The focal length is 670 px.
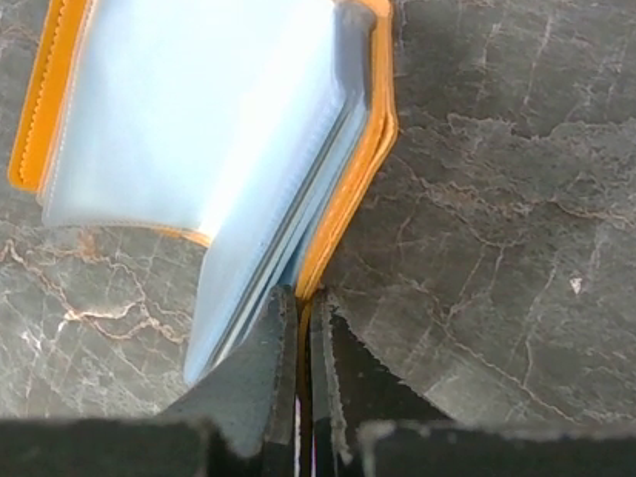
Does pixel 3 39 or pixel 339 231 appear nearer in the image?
pixel 339 231

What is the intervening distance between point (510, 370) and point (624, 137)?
0.231 ft

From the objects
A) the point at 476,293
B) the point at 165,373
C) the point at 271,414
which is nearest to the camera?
the point at 271,414

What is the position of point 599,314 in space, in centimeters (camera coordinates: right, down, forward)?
(7.5, 2.0, 17.8)

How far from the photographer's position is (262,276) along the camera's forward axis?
0.480 feet

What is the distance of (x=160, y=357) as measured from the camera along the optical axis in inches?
9.52

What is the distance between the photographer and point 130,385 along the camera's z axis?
24.8 centimetres

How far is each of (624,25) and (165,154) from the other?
13.3cm

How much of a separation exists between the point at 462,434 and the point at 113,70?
0.17m

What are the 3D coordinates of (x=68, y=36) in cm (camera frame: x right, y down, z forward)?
(-6.7, -5.4, 17.5)

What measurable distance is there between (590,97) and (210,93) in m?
0.11

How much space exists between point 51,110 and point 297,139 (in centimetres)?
8.4

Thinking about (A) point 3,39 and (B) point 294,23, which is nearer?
(B) point 294,23

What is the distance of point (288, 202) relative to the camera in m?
0.14

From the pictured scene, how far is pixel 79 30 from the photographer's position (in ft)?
0.57

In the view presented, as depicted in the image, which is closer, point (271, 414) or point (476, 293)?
point (271, 414)

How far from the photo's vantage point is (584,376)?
0.18 metres

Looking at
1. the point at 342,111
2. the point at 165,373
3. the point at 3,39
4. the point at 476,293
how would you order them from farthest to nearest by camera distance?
the point at 3,39
the point at 165,373
the point at 476,293
the point at 342,111

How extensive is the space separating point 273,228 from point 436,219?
0.243 feet

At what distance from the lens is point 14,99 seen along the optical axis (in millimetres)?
291

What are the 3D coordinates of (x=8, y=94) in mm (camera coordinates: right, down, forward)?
(-138, -64, 294)

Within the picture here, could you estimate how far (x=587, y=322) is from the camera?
0.18 metres

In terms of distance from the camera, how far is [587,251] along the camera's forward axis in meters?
0.18
